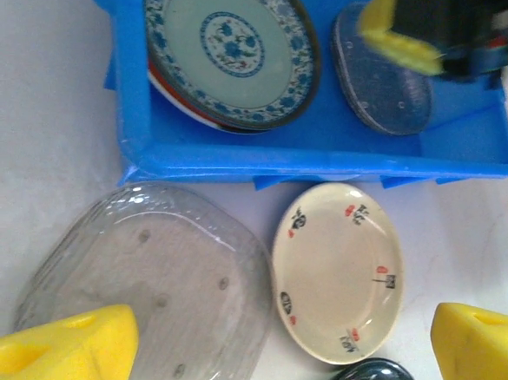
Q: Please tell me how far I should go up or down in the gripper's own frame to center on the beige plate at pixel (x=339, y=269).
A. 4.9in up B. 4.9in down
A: B.
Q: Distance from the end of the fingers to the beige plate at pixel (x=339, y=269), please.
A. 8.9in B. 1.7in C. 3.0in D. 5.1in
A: A.
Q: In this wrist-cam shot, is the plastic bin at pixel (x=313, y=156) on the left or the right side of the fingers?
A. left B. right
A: B.
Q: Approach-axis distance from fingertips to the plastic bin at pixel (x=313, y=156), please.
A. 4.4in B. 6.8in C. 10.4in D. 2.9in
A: A.
